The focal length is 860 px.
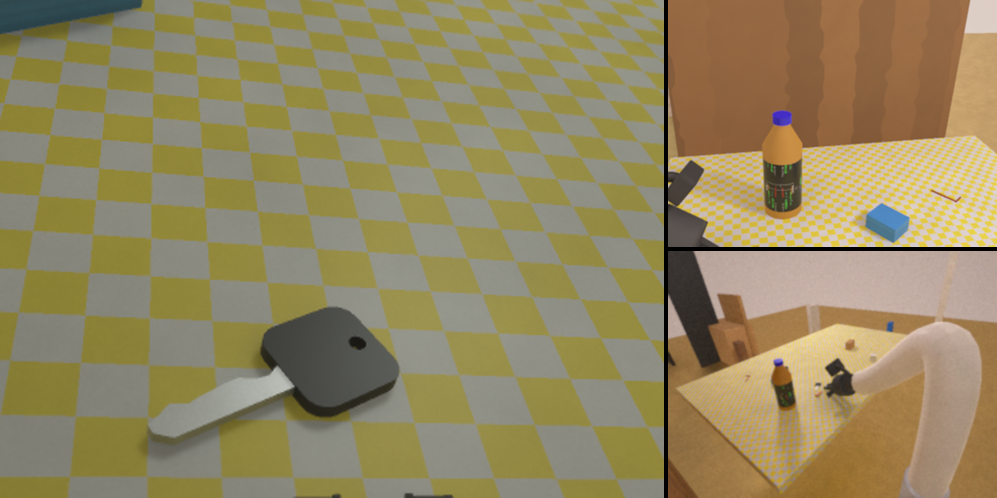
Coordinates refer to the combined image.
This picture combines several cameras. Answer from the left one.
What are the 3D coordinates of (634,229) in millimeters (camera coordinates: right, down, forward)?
(88, -6, 255)

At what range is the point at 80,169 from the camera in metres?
0.222

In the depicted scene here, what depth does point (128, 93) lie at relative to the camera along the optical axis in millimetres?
255

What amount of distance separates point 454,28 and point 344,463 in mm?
220

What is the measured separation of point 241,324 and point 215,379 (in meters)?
0.018

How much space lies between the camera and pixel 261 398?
0.564 feet

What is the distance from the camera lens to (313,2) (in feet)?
1.091

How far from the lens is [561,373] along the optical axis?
0.200 m

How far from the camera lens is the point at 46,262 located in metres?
0.193

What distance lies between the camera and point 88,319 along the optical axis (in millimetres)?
182

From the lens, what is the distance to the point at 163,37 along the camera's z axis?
287mm

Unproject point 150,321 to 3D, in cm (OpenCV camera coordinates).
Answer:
(-3.9, 1.6, 18.6)

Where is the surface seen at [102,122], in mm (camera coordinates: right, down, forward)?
(-64, -35, 241)

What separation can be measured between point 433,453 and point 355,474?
0.018m

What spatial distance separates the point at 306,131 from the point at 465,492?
0.128 meters

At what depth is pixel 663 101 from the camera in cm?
32.7
